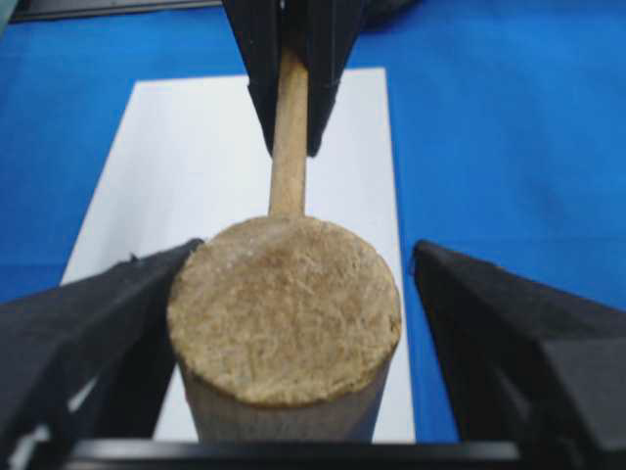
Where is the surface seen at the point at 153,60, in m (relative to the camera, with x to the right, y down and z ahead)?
(-0.152, -0.181, 0.620)

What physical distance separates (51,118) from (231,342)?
1.726 ft

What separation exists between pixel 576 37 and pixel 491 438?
21.38 inches

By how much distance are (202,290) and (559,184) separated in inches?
15.74

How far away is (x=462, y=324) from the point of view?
0.423 ft

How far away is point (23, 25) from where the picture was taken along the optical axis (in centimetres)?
69.4

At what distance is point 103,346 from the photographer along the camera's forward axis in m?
0.11

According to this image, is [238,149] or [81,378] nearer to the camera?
[81,378]

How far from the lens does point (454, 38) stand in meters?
0.59

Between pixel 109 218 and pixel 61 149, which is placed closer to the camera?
pixel 109 218

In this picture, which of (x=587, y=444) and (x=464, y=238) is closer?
(x=587, y=444)

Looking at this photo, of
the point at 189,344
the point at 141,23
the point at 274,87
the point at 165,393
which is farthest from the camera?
the point at 141,23

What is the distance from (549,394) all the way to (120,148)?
48.6 centimetres

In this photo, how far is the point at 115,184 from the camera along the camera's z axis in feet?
1.63

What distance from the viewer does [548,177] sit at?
0.47m

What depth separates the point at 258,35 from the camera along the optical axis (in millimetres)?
212

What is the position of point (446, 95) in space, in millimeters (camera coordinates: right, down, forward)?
(118, -127, 538)

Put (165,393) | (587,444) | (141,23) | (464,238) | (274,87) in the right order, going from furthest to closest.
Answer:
(141,23)
(464,238)
(274,87)
(165,393)
(587,444)

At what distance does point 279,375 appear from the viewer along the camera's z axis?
110 mm

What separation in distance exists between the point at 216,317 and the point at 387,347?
3.2 centimetres

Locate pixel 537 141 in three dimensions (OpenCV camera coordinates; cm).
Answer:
(17.8, -8.0, 49.4)

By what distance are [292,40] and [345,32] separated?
0.02m

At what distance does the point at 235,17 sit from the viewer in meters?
0.21
